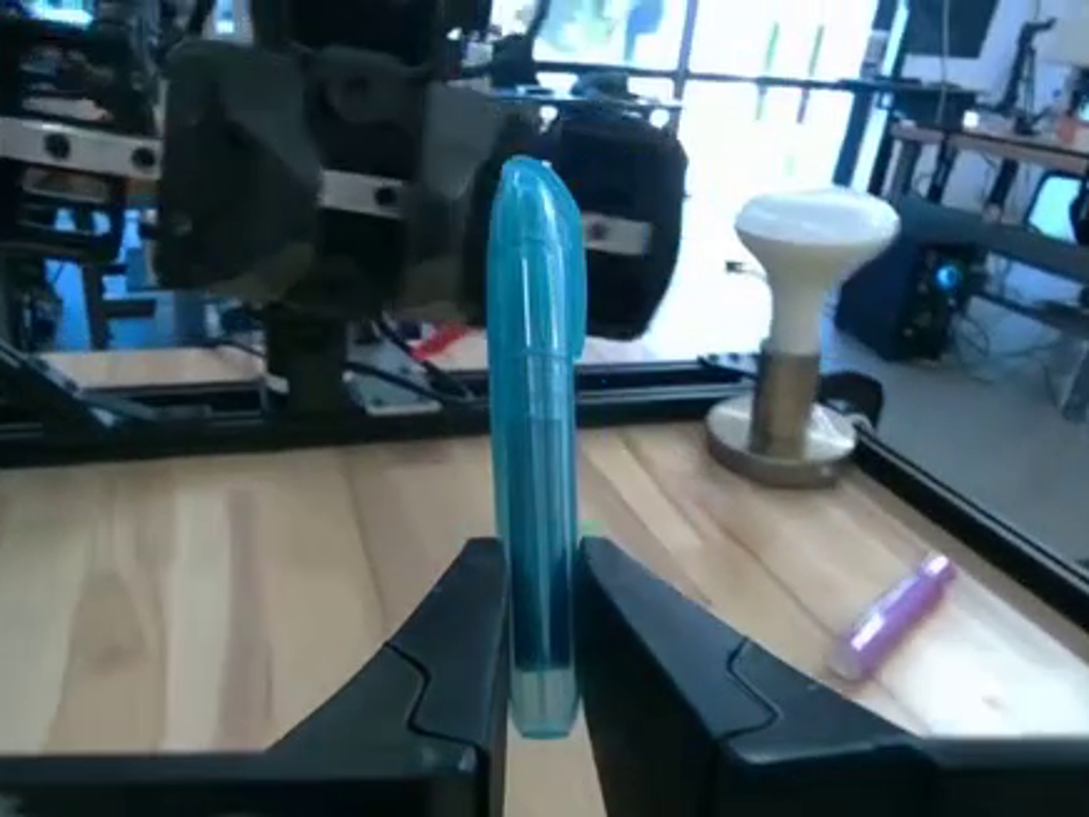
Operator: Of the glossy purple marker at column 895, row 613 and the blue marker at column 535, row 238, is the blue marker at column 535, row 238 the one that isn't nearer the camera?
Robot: no
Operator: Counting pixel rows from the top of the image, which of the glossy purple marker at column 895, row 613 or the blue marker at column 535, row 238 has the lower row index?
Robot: the blue marker
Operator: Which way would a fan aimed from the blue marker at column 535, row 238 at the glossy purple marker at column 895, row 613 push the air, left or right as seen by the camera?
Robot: right
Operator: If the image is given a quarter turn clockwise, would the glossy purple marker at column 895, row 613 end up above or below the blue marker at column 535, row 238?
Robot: below
